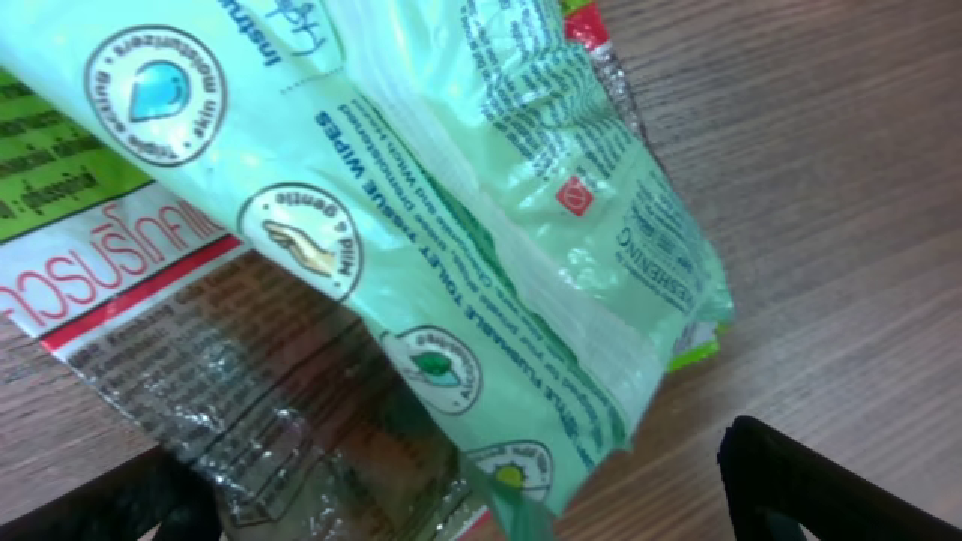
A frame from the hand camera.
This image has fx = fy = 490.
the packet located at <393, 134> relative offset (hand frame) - Left 0.4 inches, up 2.4 inches, back 0.2 inches.
